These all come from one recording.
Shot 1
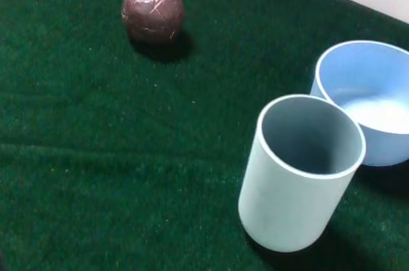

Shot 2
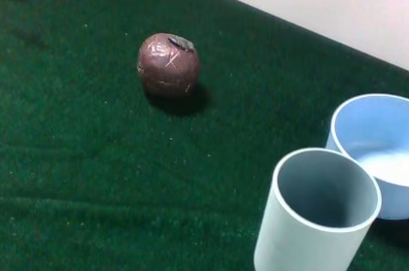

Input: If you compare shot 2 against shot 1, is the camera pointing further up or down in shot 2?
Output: up
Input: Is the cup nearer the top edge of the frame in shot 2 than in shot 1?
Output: no
